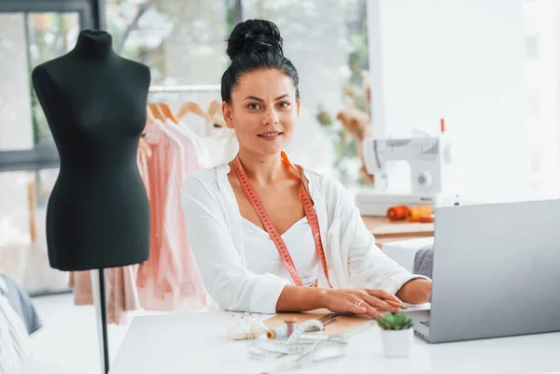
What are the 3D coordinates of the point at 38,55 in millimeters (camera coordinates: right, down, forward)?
(-1637, -890, 5156)

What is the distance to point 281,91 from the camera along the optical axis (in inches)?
84.1

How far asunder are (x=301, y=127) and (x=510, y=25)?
5.68ft

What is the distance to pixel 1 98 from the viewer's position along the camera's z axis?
5.11 meters

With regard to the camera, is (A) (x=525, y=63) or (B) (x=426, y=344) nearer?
(B) (x=426, y=344)

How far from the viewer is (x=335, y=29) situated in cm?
605

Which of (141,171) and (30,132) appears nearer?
(141,171)

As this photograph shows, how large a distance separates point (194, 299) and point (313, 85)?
8.78 ft

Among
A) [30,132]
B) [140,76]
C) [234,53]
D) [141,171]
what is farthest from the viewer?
[30,132]

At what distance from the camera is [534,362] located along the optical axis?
1.38 m

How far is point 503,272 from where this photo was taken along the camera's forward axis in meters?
1.45

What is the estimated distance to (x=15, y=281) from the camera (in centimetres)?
402

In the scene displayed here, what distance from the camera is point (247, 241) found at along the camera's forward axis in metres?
2.06

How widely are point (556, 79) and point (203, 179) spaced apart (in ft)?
12.4

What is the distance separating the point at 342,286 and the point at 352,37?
424 centimetres

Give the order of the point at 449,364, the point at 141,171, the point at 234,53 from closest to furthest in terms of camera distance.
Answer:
the point at 449,364 → the point at 234,53 → the point at 141,171

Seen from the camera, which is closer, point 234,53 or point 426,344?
point 426,344

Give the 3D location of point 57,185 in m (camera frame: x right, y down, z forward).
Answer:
(-0.78, 0.00, 2.68)

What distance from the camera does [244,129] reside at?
2105 millimetres

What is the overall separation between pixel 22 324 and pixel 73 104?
139cm

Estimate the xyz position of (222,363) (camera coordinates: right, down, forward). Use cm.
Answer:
(-11, 33, 143)

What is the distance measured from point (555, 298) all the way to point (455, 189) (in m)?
2.19

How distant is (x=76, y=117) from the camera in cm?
261
